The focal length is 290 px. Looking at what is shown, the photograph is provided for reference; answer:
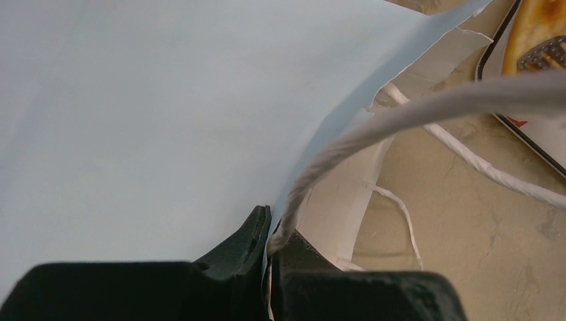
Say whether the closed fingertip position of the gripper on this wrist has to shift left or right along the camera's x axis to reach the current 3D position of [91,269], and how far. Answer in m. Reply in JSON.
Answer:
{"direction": "left", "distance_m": 0.016}

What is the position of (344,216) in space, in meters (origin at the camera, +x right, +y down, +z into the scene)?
(0.059, 0.053, 0.293)

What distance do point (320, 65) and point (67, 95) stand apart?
256 millimetres

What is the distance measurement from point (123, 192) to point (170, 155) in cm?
5.8

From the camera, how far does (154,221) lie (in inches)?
11.05

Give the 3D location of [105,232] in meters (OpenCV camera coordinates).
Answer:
(-0.177, 0.067, 0.277)

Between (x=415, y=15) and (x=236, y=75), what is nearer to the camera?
(x=236, y=75)

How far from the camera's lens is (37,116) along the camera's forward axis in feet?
0.916

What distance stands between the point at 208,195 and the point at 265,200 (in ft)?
0.193

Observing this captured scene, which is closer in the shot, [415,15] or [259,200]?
[259,200]

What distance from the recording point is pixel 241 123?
0.966 feet

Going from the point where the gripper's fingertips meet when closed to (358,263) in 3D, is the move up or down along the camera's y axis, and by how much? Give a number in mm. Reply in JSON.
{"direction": "down", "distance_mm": 77}

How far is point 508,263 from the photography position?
330 millimetres

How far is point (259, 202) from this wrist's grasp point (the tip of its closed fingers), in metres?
0.132

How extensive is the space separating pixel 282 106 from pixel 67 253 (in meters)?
0.249

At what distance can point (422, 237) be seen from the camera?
0.309m

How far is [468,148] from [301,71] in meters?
0.214

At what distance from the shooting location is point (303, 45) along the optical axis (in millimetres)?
302

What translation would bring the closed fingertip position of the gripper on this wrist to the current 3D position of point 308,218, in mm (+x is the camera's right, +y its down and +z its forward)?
(29, 30, 136)

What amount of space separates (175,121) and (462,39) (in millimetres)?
337

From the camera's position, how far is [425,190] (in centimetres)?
31.6

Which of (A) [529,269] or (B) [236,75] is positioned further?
(A) [529,269]

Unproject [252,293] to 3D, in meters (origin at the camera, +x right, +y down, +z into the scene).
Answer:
(-0.009, 0.035, 0.077)

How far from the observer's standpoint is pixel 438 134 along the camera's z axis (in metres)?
0.326

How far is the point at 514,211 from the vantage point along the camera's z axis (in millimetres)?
339
